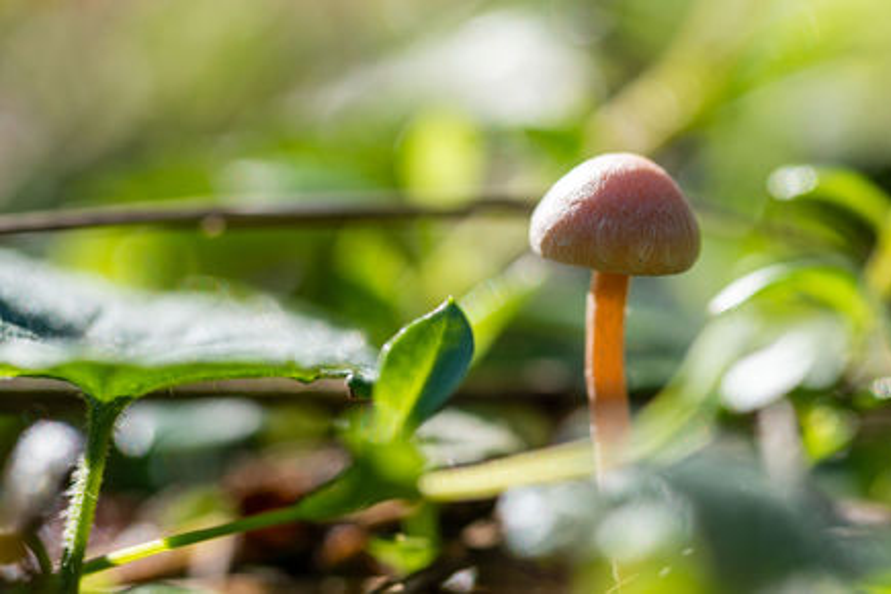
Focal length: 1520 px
| true distance the broad green leaf at (420,369) to the mushroom stem at (607,367) | 1.2 inches |
| camera depth of the mushroom | 5.3 inches |
| the green plant stem at (191,539) distance from the mushroom at (617,248) | 1.8 inches |
| range to the broad green leaf at (420,369) | 4.9 inches |
